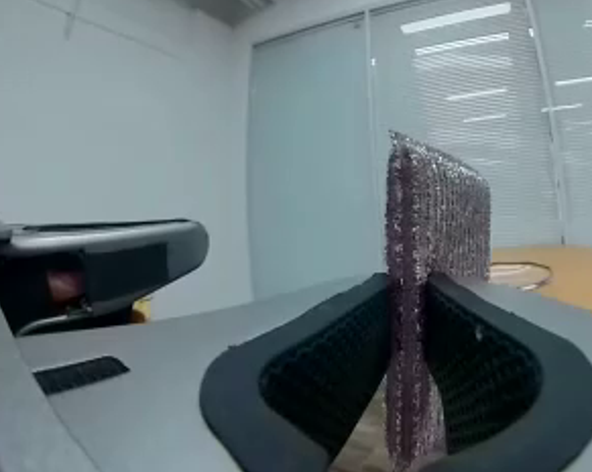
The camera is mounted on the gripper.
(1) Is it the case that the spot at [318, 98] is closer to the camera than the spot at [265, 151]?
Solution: yes
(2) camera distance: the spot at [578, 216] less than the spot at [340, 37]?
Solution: yes
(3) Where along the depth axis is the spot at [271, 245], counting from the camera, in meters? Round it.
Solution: Roughly 2.4 metres from the viewpoint.
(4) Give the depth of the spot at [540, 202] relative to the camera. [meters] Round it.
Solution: It's about 1.3 metres away.
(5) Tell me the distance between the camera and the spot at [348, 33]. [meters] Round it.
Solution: The depth is 1.8 metres.
